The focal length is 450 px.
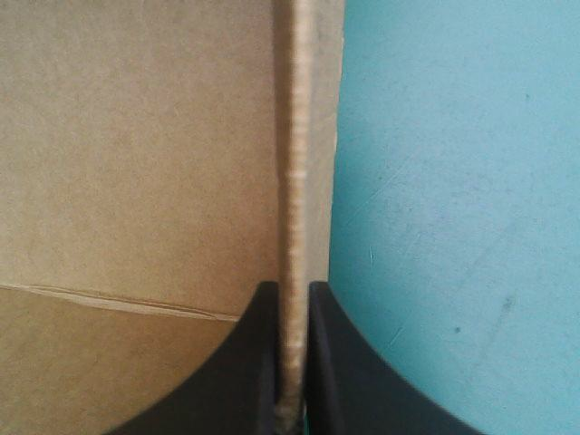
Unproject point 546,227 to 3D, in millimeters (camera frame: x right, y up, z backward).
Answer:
(174, -21, -305)

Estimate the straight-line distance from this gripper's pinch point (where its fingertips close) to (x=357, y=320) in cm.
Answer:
20.9

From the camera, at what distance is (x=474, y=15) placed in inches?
13.13

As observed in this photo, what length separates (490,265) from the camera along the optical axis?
1.011ft

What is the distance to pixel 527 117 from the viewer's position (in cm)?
31.8

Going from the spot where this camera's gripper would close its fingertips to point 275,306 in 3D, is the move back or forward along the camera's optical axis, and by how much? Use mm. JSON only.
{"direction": "back", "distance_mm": 21}

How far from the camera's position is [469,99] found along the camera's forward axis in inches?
12.84

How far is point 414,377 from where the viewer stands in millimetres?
306

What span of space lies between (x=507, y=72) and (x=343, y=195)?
14.6 cm

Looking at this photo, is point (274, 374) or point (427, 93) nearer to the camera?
point (274, 374)

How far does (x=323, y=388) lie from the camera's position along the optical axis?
0.247 ft

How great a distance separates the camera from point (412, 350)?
1.014 ft

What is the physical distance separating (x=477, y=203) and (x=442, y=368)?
0.12 metres

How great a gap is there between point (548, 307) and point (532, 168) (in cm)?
9.4

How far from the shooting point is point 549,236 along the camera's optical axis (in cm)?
30.4

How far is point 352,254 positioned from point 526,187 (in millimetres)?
127

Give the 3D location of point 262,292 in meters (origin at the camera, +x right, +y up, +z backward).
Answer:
(-0.007, -0.024, -0.110)

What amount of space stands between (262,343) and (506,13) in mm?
335

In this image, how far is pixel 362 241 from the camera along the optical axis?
0.33 meters

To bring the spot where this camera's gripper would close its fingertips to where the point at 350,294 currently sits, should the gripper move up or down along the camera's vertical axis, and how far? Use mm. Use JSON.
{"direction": "down", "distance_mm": 38}

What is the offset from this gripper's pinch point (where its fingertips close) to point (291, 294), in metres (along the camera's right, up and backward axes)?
(-0.001, 0.010, 0.023)

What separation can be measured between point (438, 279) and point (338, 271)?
0.226 ft

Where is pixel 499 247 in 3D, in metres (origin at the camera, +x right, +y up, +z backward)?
(0.144, -0.035, -0.309)
